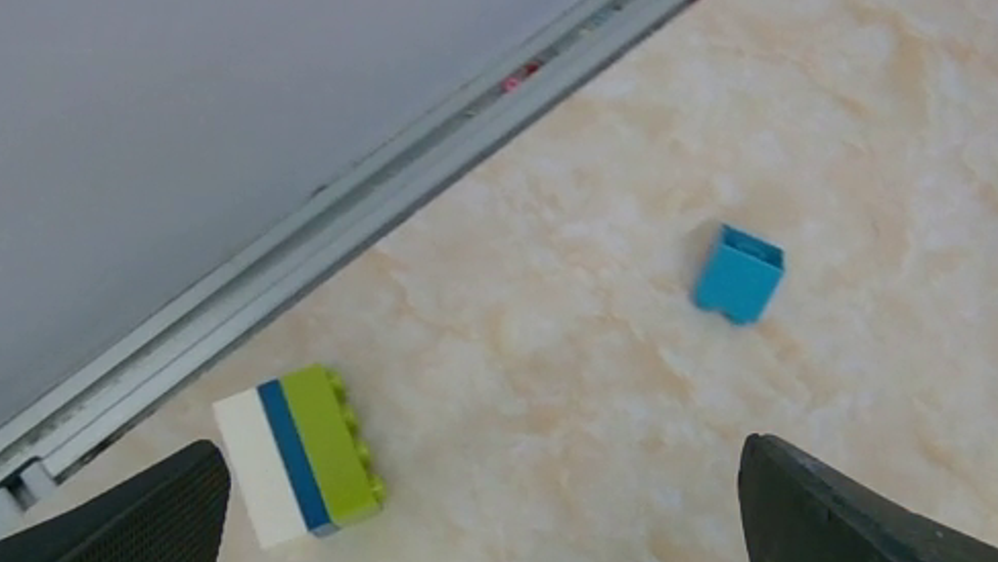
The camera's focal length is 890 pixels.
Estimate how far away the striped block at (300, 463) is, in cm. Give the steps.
Real span ≈ 6.6 cm
Opposite edges: (269, 383), (328, 533)
Apparent span = sqrt((328 - 269)^2 + (533 - 383)^2) = 161 px
Depth = focal length * real span / apparent span = 890 * 6.6 / 161 = 36.5 cm
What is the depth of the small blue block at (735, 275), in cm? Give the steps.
Real span ≈ 3.3 cm
Opposite edges: (705, 261), (774, 294)
Apparent span = sqrt((774 - 705)^2 + (294 - 261)^2) = 76 px
Depth = focal length * real span / apparent span = 890 * 3.3 / 76 = 38.6 cm
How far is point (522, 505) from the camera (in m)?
0.383
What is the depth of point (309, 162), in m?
0.446
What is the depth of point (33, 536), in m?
0.101
